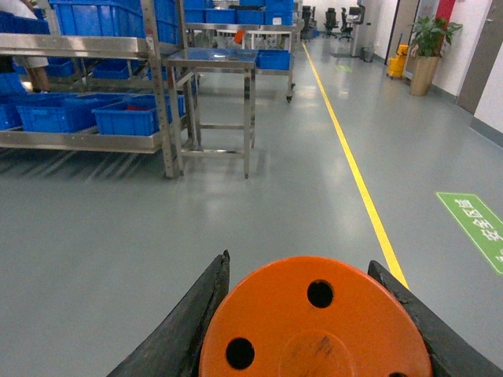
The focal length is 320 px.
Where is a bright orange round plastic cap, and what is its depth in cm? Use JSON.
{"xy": [308, 316], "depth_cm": 6.7}
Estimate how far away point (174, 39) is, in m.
2.348
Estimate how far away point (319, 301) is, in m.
0.067
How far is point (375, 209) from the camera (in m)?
1.986
